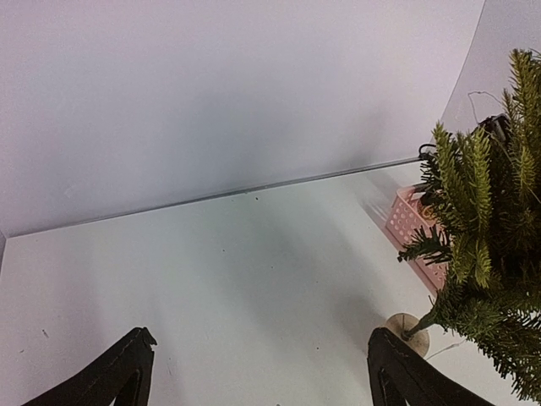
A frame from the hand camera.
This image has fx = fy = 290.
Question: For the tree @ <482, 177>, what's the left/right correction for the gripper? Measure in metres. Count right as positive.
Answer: +0.117

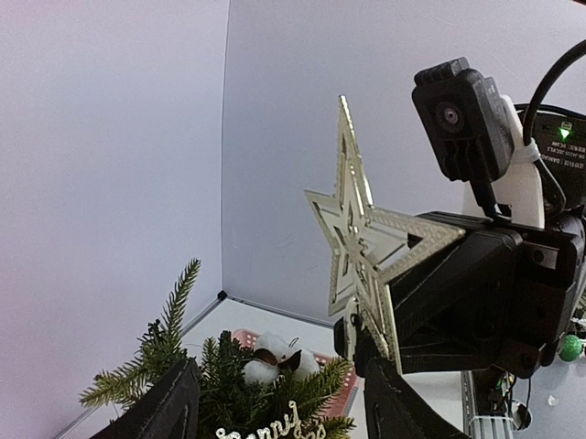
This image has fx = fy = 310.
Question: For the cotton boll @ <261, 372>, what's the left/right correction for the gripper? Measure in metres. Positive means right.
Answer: -0.020

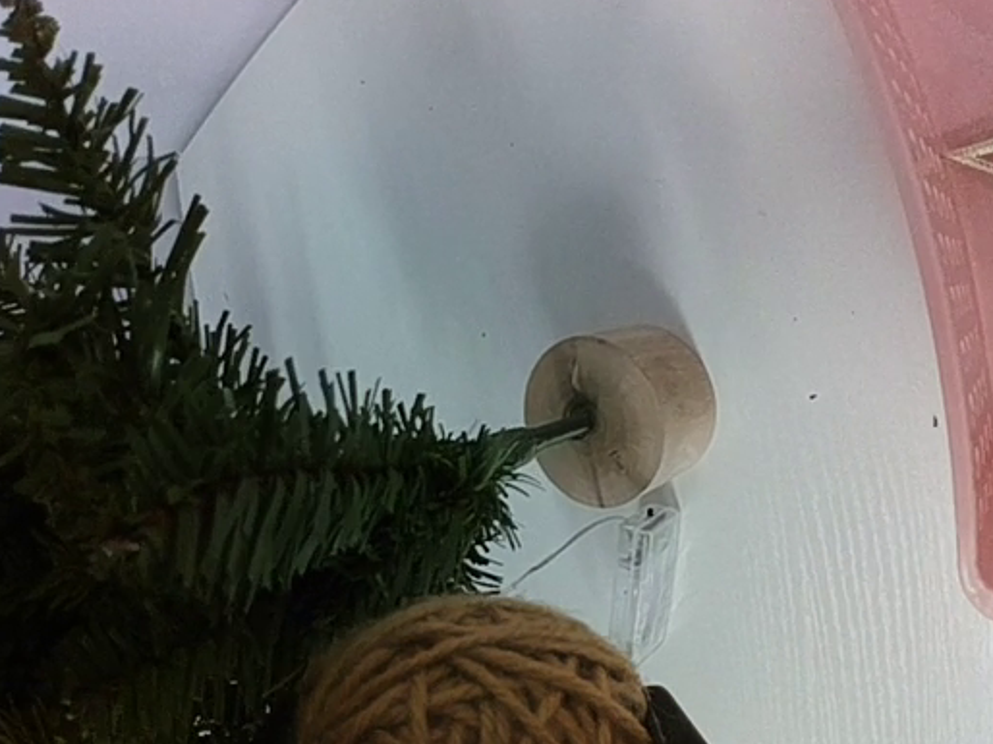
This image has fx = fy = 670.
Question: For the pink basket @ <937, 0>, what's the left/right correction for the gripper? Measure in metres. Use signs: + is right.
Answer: +0.173

